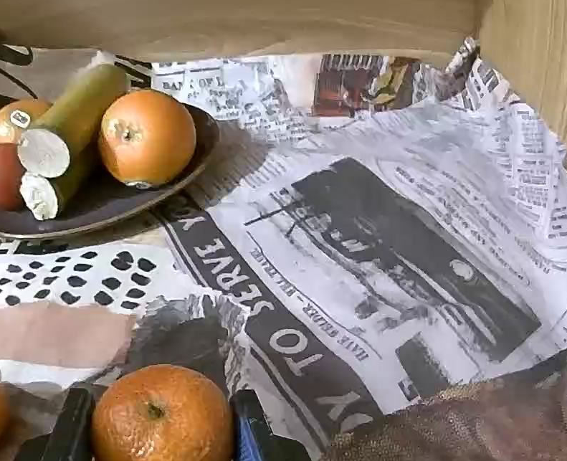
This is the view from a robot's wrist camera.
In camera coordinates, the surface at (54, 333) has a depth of 0.19 meters.
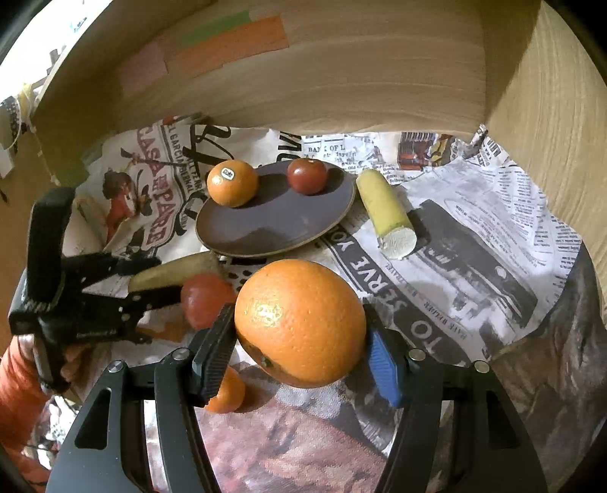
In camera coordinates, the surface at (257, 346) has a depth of 0.09 meters.
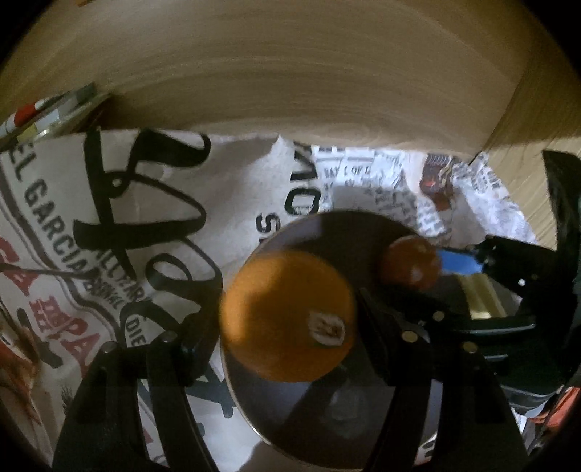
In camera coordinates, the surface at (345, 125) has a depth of 0.20 meters.
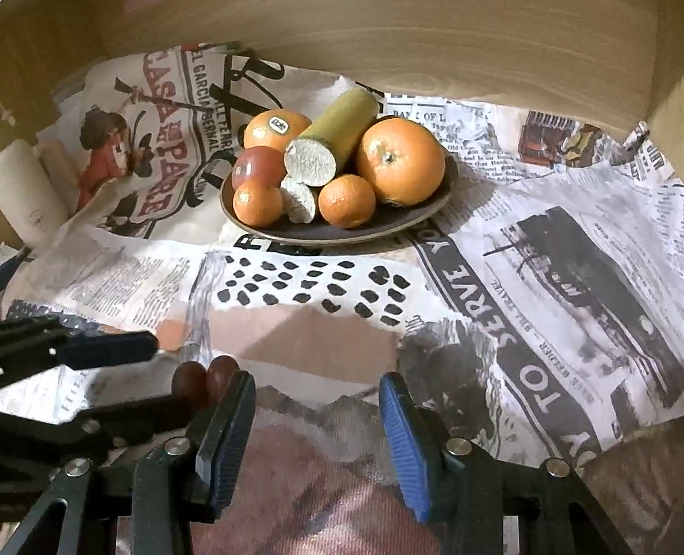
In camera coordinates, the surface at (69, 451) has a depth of 0.08 meters.
